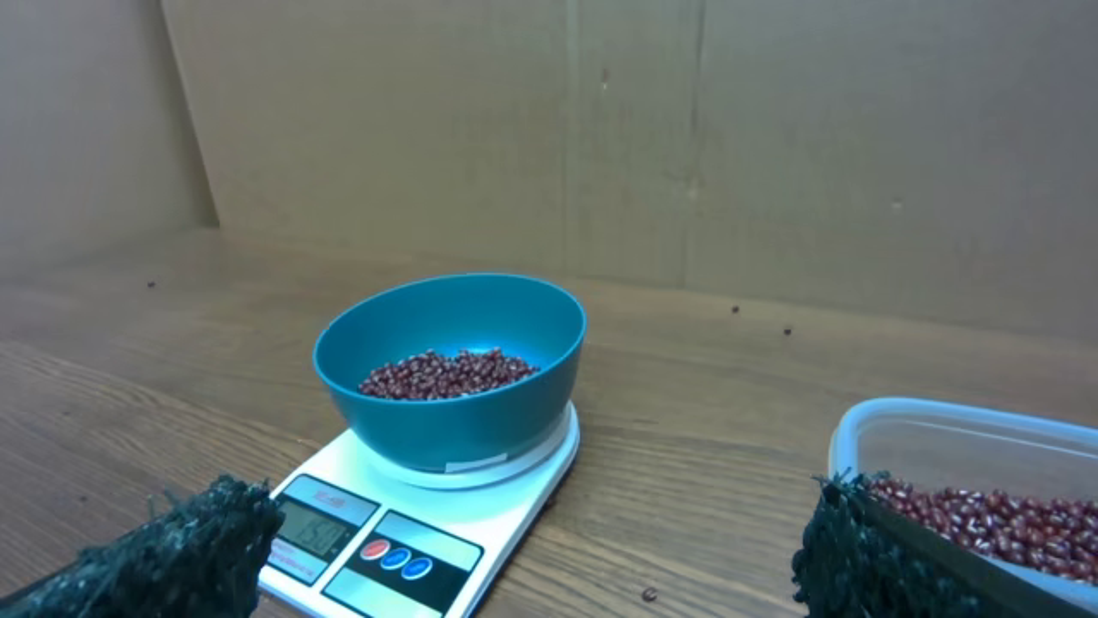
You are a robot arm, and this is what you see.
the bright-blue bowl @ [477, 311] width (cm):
16
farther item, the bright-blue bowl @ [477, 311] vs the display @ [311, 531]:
bright-blue bowl
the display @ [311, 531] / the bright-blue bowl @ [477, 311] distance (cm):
19
